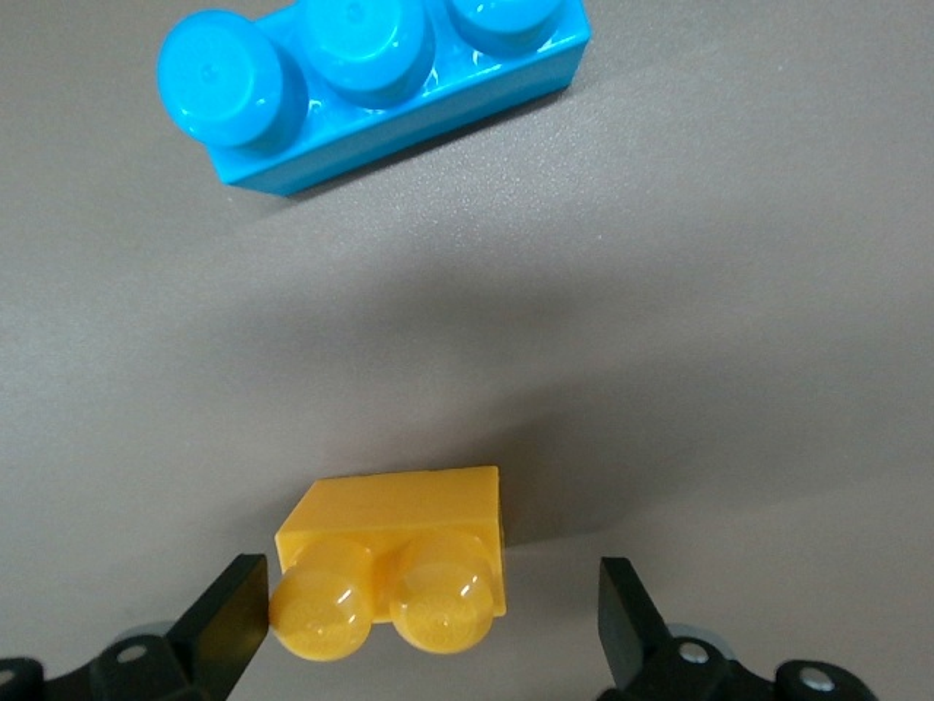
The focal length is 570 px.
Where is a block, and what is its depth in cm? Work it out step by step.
Location: (299, 95)
Opposite edges: (168, 111), (577, 66)
Size in the image = √((577 − 168)² + (111 − 66)²) = 411 px
Physical size ≈ 9.8 cm
Distance = focal length × physical size ÷ size in the image = 570 × 9.8 ÷ 411 = 13.6 cm
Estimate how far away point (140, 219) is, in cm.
17.5
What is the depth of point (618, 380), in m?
0.181
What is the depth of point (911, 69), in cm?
16.0
